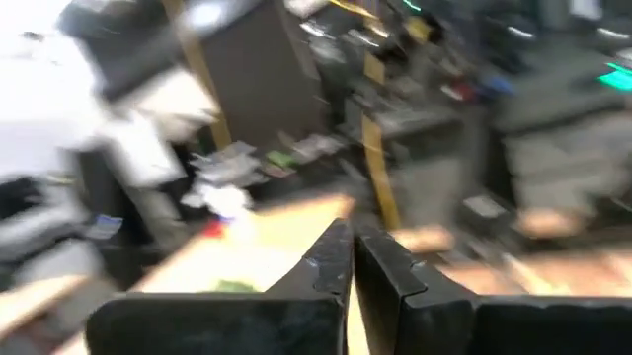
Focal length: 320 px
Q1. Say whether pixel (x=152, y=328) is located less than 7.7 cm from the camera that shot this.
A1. Yes

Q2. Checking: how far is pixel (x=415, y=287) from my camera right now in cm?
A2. 6.1

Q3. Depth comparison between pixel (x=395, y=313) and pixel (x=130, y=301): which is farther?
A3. pixel (x=395, y=313)

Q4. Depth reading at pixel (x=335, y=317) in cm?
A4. 3.4

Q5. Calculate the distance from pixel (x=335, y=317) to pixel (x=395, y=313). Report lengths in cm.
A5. 3.5

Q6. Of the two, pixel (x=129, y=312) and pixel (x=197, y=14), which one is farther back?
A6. pixel (x=197, y=14)

